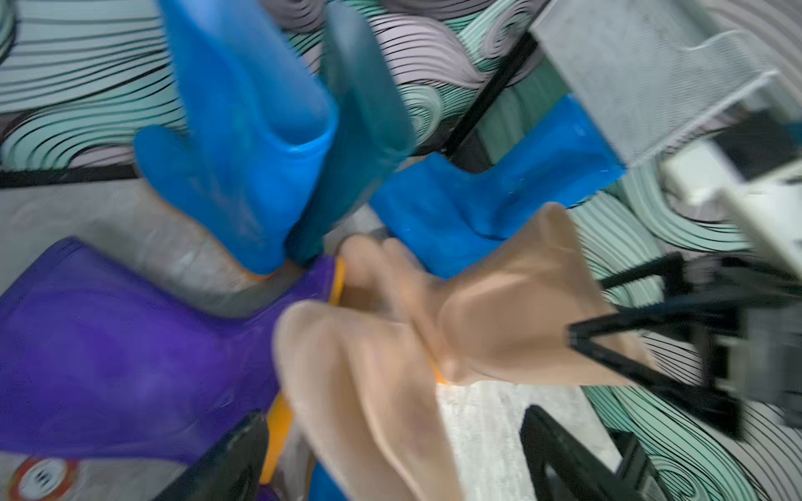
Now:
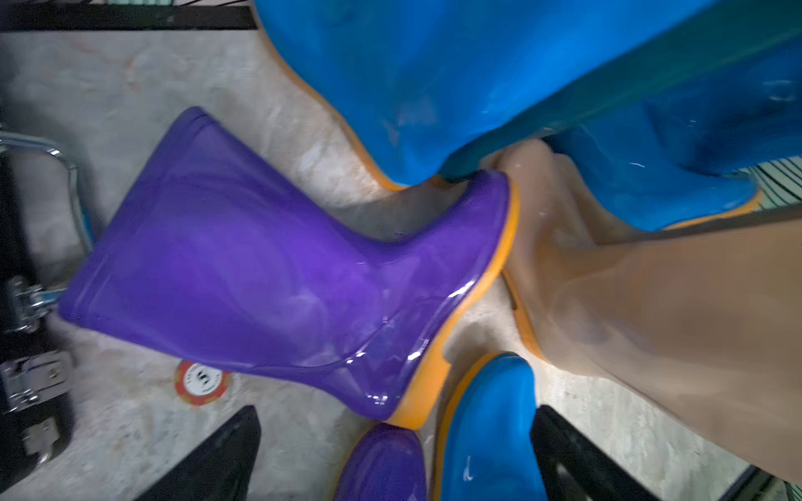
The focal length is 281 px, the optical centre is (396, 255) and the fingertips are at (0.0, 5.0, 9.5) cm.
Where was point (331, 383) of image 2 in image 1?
[182, 451]
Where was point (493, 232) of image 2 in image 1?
[321, 297]
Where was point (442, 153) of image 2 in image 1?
[273, 247]
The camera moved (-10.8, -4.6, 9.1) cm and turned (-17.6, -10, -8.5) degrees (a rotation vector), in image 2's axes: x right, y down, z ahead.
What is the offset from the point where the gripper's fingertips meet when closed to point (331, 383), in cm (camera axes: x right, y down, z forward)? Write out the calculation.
In image 1: (182, 451)
Lens distortion: small
With the camera's turn undone = (182, 451) rotated by (17.6, 10, 8.5) degrees = (256, 308)
Shift in x = 256 - 331 = -75 px
Pixels from centre = 256 - 396 = -140 px
Depth = (focal length · move right - pixels from centre · move ahead) / shift = (281 · (-10.8) - (-140) · 9.1) / (-75) = (-3034.8 - (-1274)) / (-75) = -1760.8 / (-75) = 23.5 cm
Right of the camera ≈ -5.4 cm
Down from the camera ≈ 10.0 cm
From the fingertips = (right, down, depth) - fingertips = (-5.4, 10.0, 23.5) - (0.0, 5.0, 9.5) = (-5.4, 5.0, 14.0) cm
Between the fingers? no
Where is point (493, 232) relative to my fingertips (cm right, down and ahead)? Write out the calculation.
In image 1: (321, 297)
Lens distortion: small
With the camera's turn undone = (321, 297) rotated by (17.6, 10, 8.5) degrees = (373, 202)
Shift in x = 373 - 493 = -120 px
Pixels from centre = 373 - 396 = -23 px
Depth = (focal length · move right - pixels from centre · move ahead) / shift = (281 · (-10.8) - (-23) · 9.1) / (-120) = (-3034.8 - (-209.3)) / (-120) = -2825.5 / (-120) = 23.5 cm
Right of the camera ≈ 8.2 cm
Down from the camera ≈ -1.8 cm
From the fingertips = (right, down, depth) - fingertips = (8.2, -1.8, 23.5) - (0.0, 5.0, 9.5) = (8.2, -6.8, 14.0) cm
Between the fingers? no
